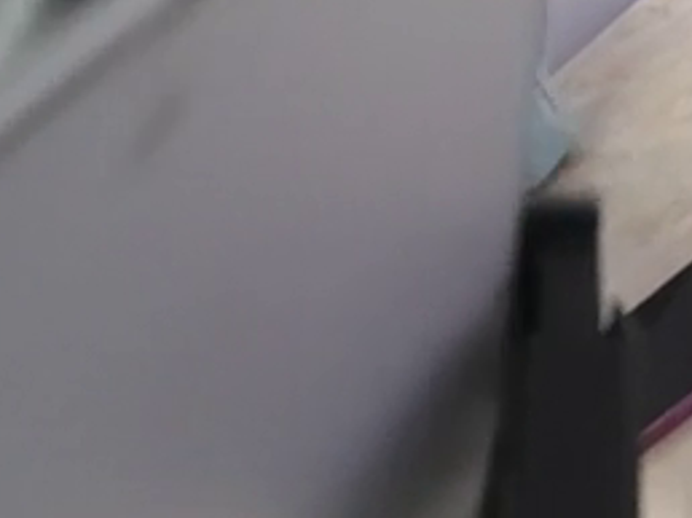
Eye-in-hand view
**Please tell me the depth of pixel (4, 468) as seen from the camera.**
6.1 cm

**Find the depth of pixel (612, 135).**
70.1 cm

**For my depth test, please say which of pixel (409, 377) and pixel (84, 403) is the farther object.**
pixel (409, 377)

